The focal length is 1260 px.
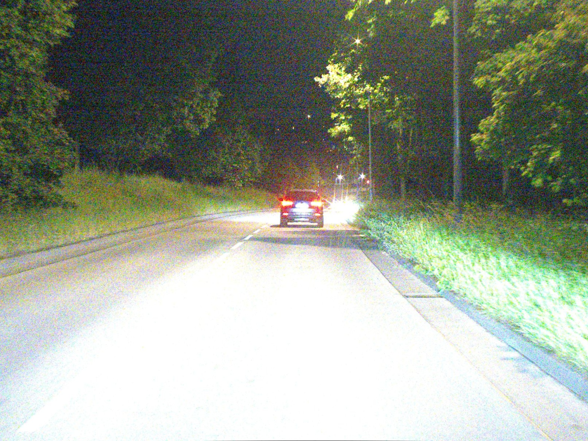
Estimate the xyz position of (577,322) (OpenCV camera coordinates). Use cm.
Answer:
(228, 81, 1012)

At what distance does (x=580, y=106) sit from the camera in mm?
13379

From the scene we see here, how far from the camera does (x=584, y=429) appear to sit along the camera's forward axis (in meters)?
8.13

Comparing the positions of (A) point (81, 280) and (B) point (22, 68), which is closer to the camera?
(A) point (81, 280)

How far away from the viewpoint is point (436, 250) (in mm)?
21092

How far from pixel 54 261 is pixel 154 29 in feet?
102

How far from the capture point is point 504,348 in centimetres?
1218

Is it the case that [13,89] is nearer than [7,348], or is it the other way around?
[7,348]

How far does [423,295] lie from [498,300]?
14.8 ft

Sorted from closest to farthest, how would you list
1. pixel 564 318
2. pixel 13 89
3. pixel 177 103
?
pixel 564 318 < pixel 13 89 < pixel 177 103

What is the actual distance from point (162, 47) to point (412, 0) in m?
28.3

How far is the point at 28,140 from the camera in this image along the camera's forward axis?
29583 millimetres

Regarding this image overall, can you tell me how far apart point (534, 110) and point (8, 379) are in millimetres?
6507

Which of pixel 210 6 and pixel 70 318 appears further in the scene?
pixel 210 6

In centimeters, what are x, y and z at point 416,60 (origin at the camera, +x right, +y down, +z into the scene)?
(450, -584, 4613)

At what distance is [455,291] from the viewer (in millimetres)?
17670

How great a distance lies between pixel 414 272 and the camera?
23030 mm

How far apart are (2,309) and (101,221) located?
723 inches

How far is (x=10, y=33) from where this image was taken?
2698 centimetres

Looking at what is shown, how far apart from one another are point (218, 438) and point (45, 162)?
78.0ft

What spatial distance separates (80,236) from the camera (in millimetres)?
30690

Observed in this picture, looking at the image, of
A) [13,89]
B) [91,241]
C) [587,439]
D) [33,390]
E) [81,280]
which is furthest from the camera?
[91,241]

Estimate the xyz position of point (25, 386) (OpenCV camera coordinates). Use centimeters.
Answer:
(-205, 126, 965)
